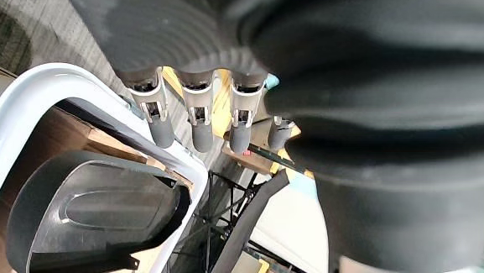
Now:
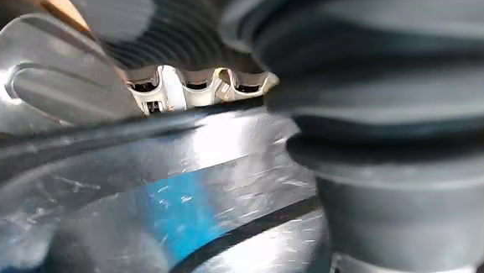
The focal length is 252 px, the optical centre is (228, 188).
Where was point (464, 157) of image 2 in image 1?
on the gripper
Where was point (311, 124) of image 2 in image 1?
on the gripper
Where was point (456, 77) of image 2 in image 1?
on the gripper
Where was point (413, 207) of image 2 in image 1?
on the gripper
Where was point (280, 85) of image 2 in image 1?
on the gripper
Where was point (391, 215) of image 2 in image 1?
on the gripper
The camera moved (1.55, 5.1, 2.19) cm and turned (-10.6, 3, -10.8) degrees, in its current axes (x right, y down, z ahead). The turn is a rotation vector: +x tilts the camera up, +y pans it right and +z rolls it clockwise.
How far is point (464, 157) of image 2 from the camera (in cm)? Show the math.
Same point in image 1: it moves with the camera, so can't triangulate
Estimated depth ~ 4.6 cm
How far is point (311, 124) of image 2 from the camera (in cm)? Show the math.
Same point in image 1: it moves with the camera, so can't triangulate
Estimated depth ~ 6.2 cm
